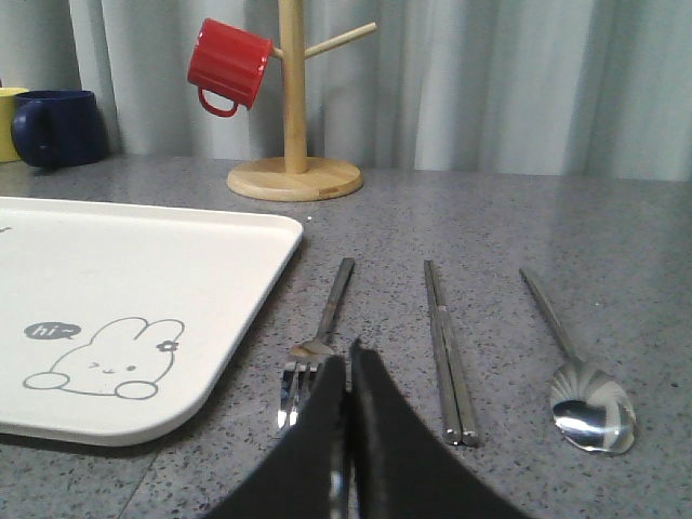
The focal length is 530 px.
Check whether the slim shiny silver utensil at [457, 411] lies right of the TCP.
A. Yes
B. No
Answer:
A
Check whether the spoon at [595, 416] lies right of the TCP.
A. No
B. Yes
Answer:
B
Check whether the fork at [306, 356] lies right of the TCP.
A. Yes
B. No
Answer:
B
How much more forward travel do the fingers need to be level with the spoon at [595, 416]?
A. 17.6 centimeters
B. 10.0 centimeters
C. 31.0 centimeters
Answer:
B
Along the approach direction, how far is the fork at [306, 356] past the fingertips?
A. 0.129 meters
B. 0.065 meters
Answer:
A
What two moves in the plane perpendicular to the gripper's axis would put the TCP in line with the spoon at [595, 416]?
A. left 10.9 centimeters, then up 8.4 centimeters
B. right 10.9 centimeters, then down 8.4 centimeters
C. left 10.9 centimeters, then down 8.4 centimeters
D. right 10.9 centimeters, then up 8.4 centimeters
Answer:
B
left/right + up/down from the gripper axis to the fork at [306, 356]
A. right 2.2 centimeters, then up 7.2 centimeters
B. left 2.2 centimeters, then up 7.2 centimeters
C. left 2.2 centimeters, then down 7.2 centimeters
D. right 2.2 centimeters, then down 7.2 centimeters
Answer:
C
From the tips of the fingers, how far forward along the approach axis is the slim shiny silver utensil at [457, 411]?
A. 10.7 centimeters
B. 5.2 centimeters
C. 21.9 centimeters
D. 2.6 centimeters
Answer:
A
